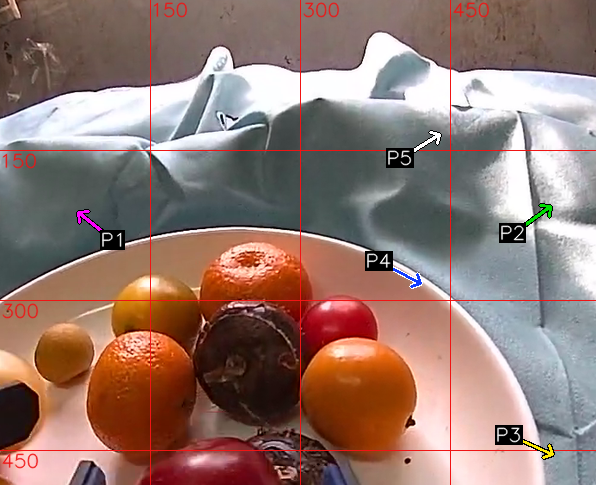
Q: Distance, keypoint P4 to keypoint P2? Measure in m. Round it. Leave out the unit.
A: 0.10
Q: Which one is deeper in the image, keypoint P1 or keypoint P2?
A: keypoint P1
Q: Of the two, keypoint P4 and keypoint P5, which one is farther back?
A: keypoint P5
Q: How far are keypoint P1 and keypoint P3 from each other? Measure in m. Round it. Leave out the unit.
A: 0.27
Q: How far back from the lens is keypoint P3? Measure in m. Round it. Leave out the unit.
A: 0.16
